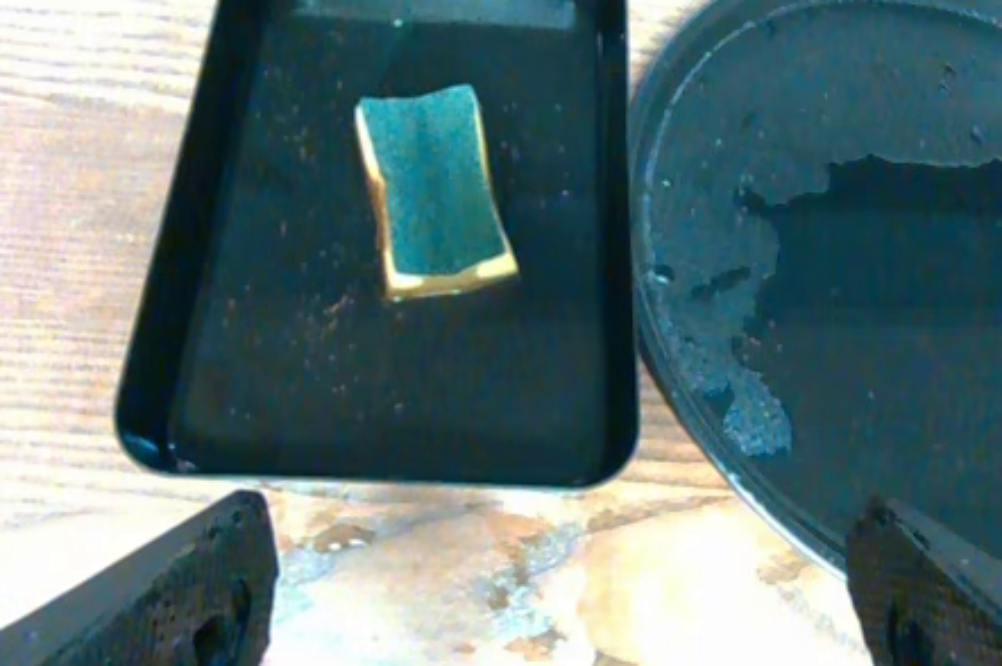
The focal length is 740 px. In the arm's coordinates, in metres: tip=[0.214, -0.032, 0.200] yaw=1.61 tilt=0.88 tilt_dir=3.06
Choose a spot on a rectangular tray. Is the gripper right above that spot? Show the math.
Rectangular tray: pixel (252, 338)
Going straight down, the gripper lands at: (482, 576)
Offset right in the image ≈ -0.100 m
Offset up in the image ≈ 0.090 m
Image right, in the arm's axes = (cos(yaw), sin(yaw)) = (cos(1.61), sin(1.61)) = (-0.039, 0.999)
Image up, in the arm's axes = (-sin(yaw), cos(yaw)) = (-0.999, -0.039)
Move = offset right × image right + offset up × image up = -0.100 × (-0.039, 0.999) + 0.090 × (-0.999, -0.039) = (-0.086, -0.103) m
Target = tip + move = (0.214, -0.032) + (-0.086, -0.103) = (0.128, -0.135) m
Distance to move = √((-0.086)² + (-0.103)²) = 0.134 m
Lined up (within 0.02 m)? 0.134 ≥ 0.02, so no
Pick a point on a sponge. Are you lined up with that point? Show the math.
Sponge: pixel (436, 193)
Going straight down, the gripper lands at: (482, 576)
Offset right in the image ≈ -0.028 m
Offset up in the image ≈ 0.149 m
Image right, in the arm's axes = (cos(yaw), sin(yaw)) = (cos(1.61), sin(1.61)) = (-0.039, 0.999)
Image up, in the arm's axes = (-sin(yaw), cos(yaw)) = (-0.999, -0.039)
Move = offset right × image right + offset up × image up = -0.028 × (-0.039, 0.999) + 0.149 × (-0.999, -0.039) = (-0.148, -0.034) m
Target = tip + move = (0.214, -0.032) + (-0.148, -0.034) = (0.066, -0.066) m
Distance to move = √((-0.148)² + (-0.034)²) = 0.152 m
Lined up (within 0.02 m)? 0.152 ≥ 0.02, so no
